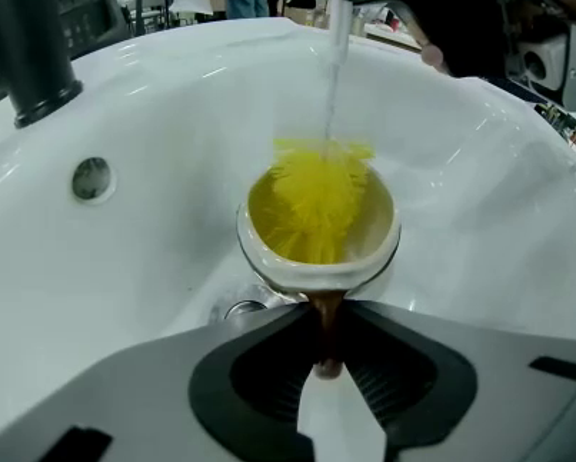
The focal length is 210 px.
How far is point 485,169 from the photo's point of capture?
0.569ft

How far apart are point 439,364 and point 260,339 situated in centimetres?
6.0

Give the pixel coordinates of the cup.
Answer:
(366, 263)

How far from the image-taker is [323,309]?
0.325ft

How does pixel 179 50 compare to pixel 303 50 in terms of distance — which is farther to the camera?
pixel 303 50

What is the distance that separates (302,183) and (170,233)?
100 mm

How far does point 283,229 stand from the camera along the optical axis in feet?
0.391

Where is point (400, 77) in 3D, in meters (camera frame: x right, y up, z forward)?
(0.119, 0.165, 0.178)

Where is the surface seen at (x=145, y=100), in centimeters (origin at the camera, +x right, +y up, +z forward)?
(-8.6, 7.2, 10.3)

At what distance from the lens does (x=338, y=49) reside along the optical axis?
85 mm

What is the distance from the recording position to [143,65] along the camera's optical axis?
0.374 feet

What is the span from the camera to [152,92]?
0.344 feet

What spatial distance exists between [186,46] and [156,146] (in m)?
0.106

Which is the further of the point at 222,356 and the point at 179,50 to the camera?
the point at 179,50

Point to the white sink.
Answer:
(35, 266)

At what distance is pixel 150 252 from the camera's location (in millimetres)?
139

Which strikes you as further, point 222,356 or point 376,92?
point 376,92

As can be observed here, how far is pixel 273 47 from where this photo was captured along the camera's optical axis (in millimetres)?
170
